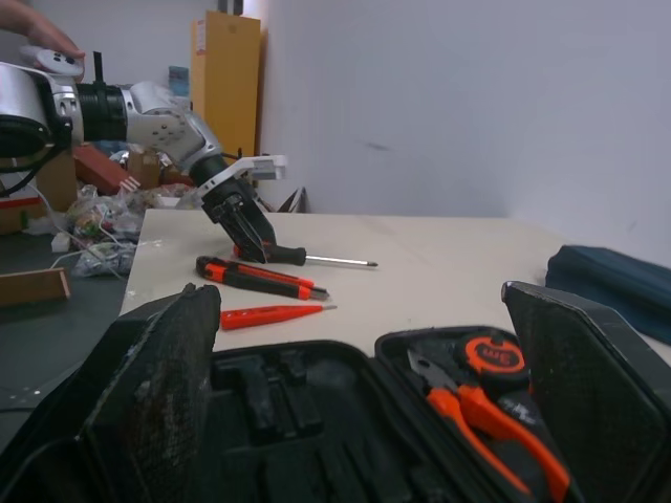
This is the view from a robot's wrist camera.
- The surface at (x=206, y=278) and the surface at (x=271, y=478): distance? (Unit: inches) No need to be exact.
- About 11 in.
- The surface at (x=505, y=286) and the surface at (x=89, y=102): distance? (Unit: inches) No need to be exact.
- About 17 in.
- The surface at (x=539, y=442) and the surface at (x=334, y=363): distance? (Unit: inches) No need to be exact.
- About 6 in.
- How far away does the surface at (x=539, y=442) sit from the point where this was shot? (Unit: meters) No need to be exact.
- 0.24 m from the camera.
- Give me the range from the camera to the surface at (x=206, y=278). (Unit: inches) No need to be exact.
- I'd say 18 in.
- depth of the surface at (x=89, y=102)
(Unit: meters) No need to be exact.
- The camera is 0.39 m from the surface at (x=89, y=102).
